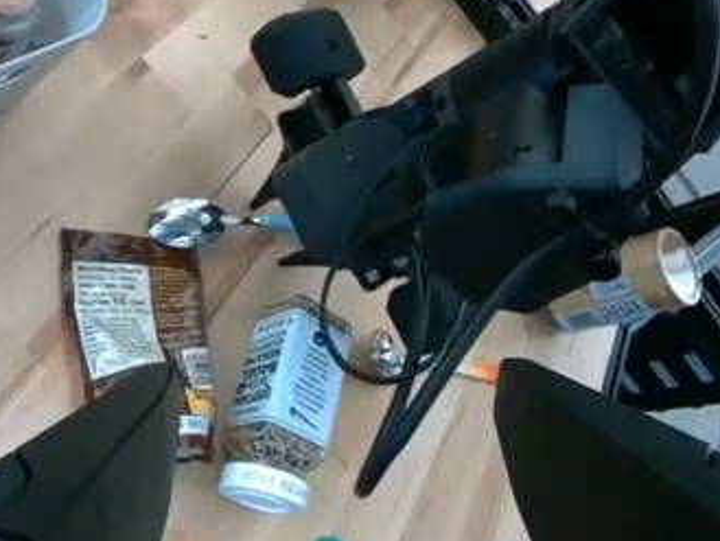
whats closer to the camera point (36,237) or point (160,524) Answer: point (160,524)
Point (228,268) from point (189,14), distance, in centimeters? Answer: 16.7 cm
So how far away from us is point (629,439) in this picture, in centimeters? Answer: 8.2 cm
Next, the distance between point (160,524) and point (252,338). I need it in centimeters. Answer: 30.3 cm
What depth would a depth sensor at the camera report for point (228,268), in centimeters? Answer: 40.4 cm
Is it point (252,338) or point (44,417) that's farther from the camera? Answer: point (252,338)
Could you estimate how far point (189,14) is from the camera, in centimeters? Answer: 43.7 cm
